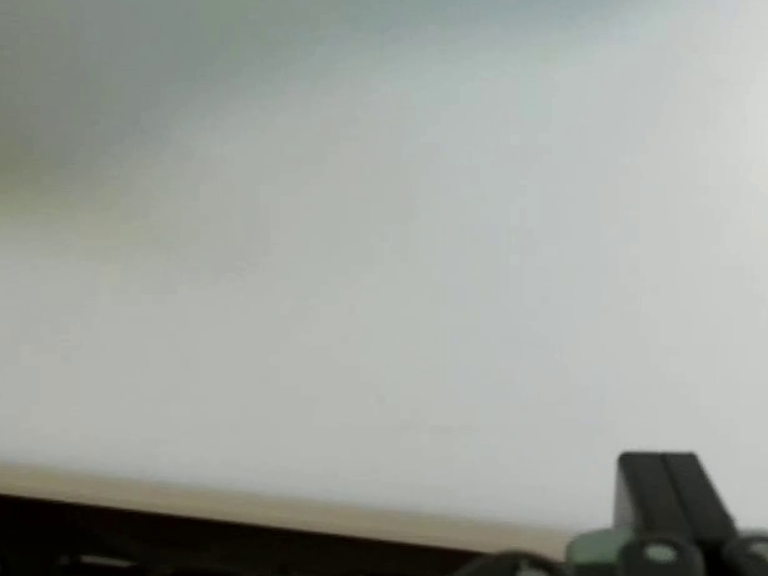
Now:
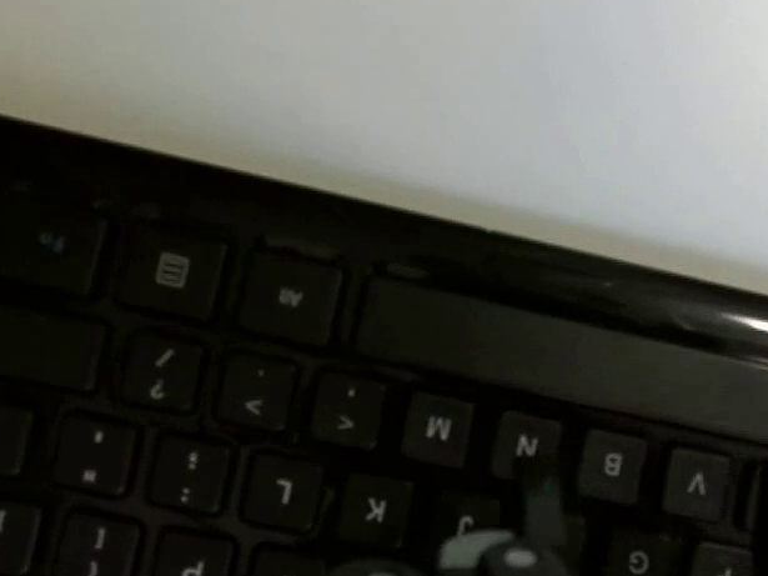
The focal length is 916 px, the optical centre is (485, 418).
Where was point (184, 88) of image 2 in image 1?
[291, 461]
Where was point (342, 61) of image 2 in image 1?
[422, 424]
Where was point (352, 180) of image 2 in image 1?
[438, 522]
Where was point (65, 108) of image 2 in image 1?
[195, 489]
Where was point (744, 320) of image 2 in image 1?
out of view
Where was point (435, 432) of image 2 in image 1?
out of view
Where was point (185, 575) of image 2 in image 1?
out of view
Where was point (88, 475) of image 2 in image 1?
out of view
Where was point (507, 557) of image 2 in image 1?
on the gripper
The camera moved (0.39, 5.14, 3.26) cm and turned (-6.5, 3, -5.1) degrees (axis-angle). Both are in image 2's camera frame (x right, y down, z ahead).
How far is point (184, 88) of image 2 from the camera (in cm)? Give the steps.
In image 1: (291, 461)
Lens distortion: small
Without the rotation = (291, 461) rotated by (6.5, -3, 5.1) degrees = (241, 337)
Parallax in y = 337 - 88 = 249 px
Pixels from centre = 337 - 418 = -81 px
Depth = (focal length * move down - pixels from centre * move ahead) / parallax = (916 * 5.14 - (-81) * 3.26) / 249 = (4708.24 - (-264.06)) / 249 = 4972.3 / 249 = 20.0 cm
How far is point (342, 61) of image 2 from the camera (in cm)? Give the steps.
In image 1: (422, 424)
Lens distortion: small
Without the rotation = (422, 424) rotated by (6.5, -3, 5.1) degrees = (377, 312)
Parallax in y = 312 - 61 = 251 px
Pixels from centre = 312 - 418 = -106 px
Depth = (focal length * move down - pixels from centre * move ahead) / parallax = (916 * 5.14 - (-106) * 3.26) / 251 = (4708.24 - (-345.56)) / 251 = 5053.8 / 251 = 20.1 cm
